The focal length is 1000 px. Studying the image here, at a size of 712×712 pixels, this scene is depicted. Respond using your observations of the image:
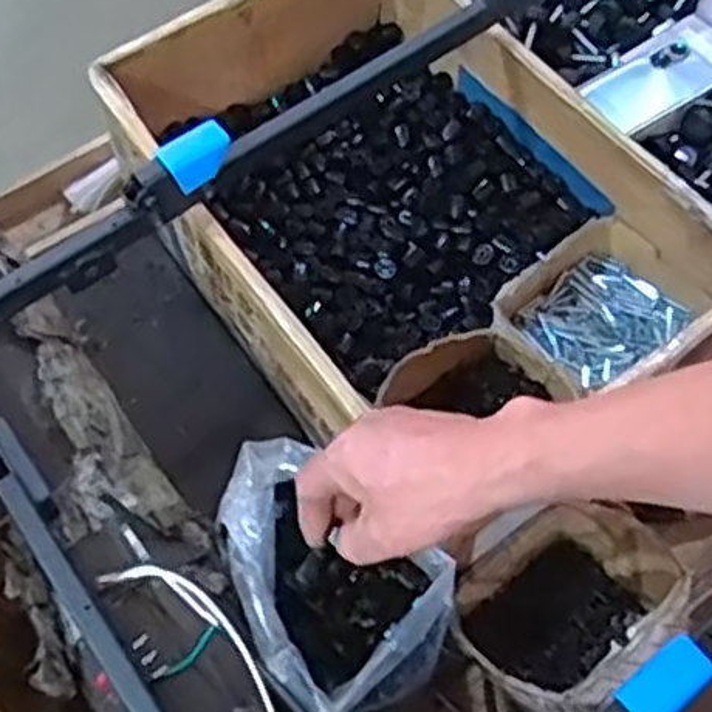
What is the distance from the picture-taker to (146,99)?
949mm

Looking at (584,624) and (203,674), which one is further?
(584,624)

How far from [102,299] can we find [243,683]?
451 mm

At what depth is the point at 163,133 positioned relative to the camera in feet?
3.21

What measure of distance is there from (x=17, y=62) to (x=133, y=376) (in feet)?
4.03

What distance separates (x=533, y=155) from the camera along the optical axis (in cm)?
97.4

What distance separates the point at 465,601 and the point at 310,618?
0.14m

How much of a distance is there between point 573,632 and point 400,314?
1.010 feet

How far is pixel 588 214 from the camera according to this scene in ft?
3.11

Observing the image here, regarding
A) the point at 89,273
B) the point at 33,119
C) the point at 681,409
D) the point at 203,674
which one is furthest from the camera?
the point at 33,119

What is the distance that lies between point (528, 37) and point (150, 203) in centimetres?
50.6

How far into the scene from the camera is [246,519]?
0.70m

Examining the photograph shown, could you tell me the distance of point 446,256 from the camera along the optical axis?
94.4cm

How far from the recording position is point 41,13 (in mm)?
1885

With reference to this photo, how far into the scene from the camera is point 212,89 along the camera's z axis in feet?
3.37

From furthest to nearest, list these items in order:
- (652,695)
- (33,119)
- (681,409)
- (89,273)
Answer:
(33,119) → (89,273) → (652,695) → (681,409)

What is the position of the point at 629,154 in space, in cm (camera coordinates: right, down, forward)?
(23.1, -17.1, 83.9)

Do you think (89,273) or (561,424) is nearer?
(561,424)

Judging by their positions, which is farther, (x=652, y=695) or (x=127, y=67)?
(x=127, y=67)

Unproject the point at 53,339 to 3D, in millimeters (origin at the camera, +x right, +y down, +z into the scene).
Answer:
(-229, -13, 760)

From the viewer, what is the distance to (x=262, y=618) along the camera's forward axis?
26.43 inches

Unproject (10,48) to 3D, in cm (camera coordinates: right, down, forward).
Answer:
(-68.0, -60.3, 191.6)

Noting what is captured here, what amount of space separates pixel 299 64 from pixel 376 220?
0.732 feet
